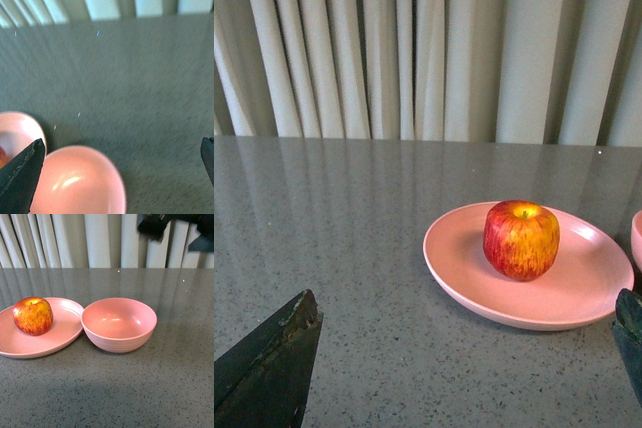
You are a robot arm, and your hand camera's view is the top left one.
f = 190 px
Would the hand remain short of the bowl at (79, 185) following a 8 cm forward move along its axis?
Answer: yep
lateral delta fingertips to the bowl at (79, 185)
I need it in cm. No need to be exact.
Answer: left: 4
